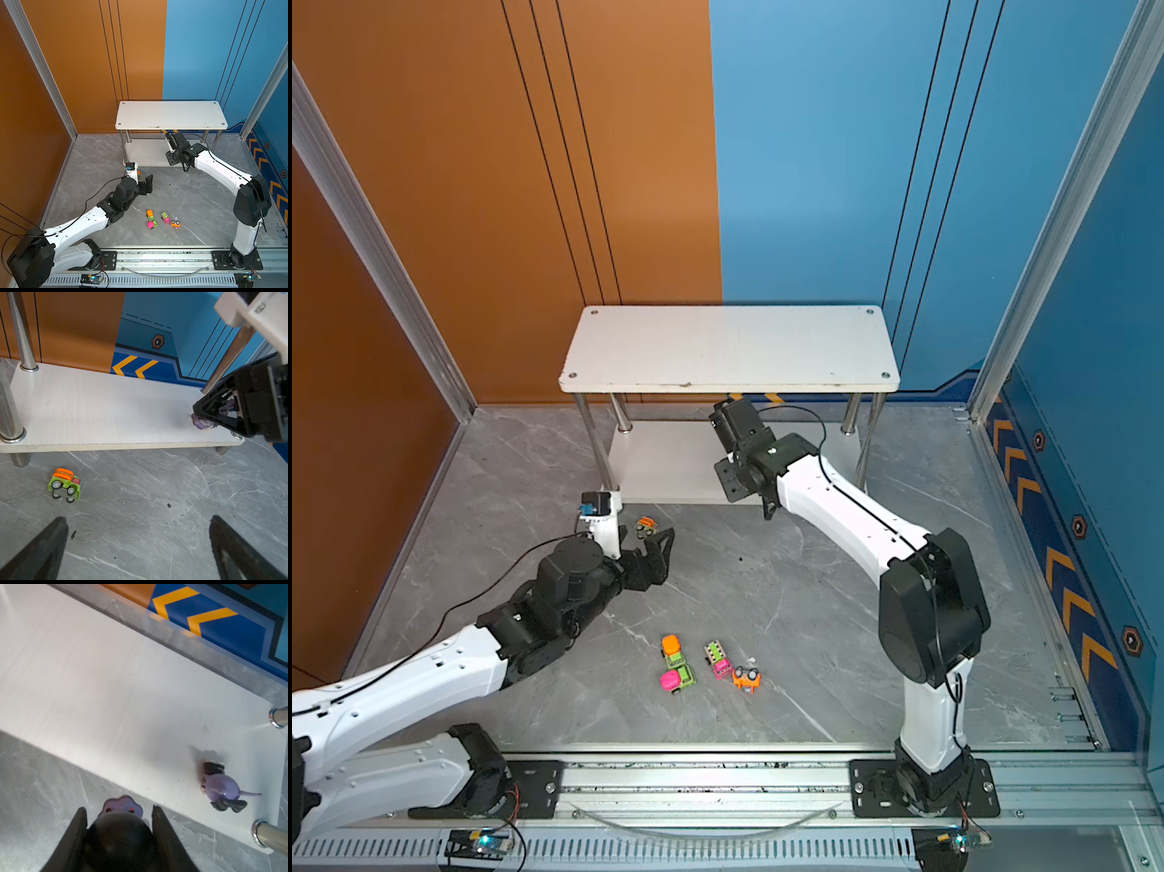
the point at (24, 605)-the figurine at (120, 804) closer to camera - the figurine at (120, 804)
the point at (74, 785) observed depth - 0.234 metres
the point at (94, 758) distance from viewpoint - 0.189 metres
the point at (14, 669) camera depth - 0.177 metres
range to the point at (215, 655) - 0.364 metres
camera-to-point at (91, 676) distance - 0.206 metres
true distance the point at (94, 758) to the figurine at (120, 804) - 0.101 metres
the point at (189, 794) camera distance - 0.218 metres
